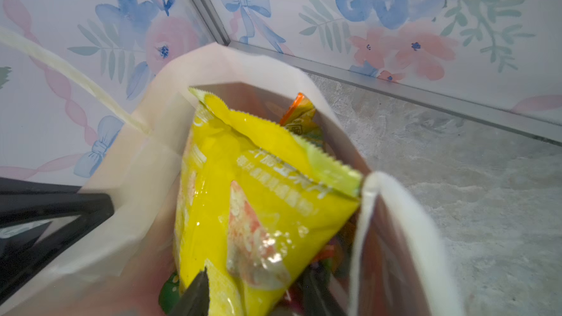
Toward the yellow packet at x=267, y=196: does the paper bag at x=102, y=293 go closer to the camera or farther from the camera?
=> closer
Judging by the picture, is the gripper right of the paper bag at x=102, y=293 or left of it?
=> right
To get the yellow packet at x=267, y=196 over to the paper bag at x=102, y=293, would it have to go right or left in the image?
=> left
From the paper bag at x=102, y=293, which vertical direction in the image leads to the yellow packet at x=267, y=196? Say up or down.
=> up
